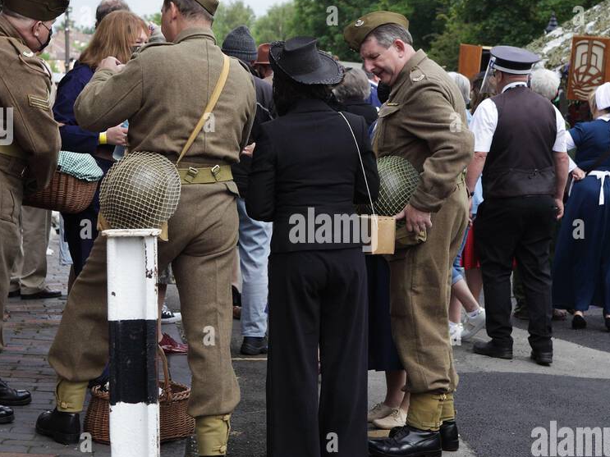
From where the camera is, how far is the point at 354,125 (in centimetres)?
569

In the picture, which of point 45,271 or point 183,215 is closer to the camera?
point 183,215

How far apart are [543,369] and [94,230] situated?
328 centimetres

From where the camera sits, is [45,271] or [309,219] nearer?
[309,219]

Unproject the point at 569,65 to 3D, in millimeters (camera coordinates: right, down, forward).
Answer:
(2505, -1548, 11830)

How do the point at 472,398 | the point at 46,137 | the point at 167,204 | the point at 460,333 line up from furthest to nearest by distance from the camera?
the point at 460,333
the point at 472,398
the point at 46,137
the point at 167,204

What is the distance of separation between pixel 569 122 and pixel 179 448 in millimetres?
7095

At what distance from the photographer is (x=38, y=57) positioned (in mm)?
6190

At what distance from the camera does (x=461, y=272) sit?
9.70 m

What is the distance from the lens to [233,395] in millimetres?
5402

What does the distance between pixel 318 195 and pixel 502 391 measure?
275cm

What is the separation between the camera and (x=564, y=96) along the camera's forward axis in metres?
13.5

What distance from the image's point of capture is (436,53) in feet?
169

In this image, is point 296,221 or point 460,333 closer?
point 296,221

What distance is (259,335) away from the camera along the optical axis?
28.3 feet

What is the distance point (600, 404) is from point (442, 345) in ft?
6.02

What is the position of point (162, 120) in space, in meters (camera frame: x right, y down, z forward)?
(-0.60, -0.45, 5.25)

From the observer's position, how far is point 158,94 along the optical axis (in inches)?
207

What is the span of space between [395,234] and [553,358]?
11.3 feet

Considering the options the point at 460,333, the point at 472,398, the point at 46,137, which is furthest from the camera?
the point at 460,333

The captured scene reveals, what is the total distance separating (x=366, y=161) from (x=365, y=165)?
19mm

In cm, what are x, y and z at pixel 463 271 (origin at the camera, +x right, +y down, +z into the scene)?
(128, 35, 1006)

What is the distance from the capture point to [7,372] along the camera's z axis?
7.05 meters
